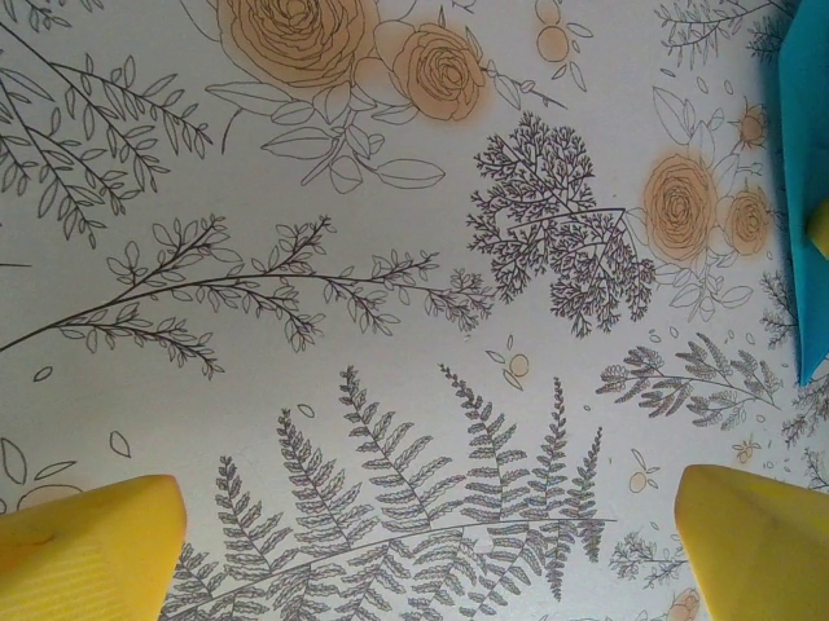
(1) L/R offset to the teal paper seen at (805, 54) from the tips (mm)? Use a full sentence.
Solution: The off-center distance of the teal paper from the gripper centerline is 153 mm to the right.
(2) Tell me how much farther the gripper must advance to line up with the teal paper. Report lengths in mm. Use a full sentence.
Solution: The along-axis distance from the fingertips to the teal paper works out to 157 mm.
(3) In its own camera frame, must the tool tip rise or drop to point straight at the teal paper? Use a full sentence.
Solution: To aim directly at the teal paper, the end effector must shift, in its own camera frame, up.
